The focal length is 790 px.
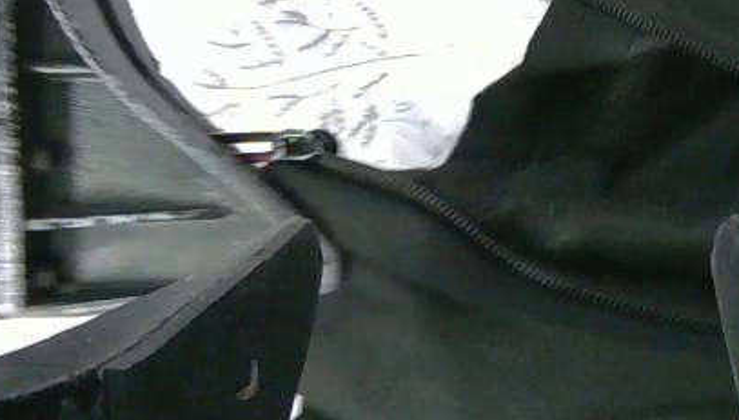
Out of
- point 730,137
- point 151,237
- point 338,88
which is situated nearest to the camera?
point 730,137

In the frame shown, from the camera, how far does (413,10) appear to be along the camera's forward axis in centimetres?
28.1

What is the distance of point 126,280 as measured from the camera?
22.5 centimetres

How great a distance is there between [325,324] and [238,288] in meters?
0.15

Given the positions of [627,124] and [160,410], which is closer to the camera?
[160,410]

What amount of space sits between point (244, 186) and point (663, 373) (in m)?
0.12

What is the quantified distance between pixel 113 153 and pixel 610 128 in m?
0.14

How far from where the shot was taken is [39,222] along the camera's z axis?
0.708ft

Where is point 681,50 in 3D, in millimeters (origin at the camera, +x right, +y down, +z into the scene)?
(88, -45, 209)

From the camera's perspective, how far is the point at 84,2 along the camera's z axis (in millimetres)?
213

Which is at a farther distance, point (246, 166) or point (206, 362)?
point (246, 166)

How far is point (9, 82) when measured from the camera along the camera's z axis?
0.672 ft

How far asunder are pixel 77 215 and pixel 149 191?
0.72 inches

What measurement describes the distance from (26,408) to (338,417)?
20.9cm

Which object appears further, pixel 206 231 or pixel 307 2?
pixel 307 2

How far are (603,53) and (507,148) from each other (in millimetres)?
43

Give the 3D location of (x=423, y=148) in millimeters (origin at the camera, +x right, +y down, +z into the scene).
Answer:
(20, -22, 281)

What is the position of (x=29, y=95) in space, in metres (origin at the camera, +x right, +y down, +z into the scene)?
(-0.082, -0.029, 0.211)

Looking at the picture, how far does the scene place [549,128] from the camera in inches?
9.23

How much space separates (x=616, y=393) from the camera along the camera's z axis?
20.8cm

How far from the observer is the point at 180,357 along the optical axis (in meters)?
0.10

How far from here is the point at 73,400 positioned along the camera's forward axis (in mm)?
76

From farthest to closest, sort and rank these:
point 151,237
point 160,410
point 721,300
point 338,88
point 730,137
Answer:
point 338,88, point 151,237, point 730,137, point 721,300, point 160,410
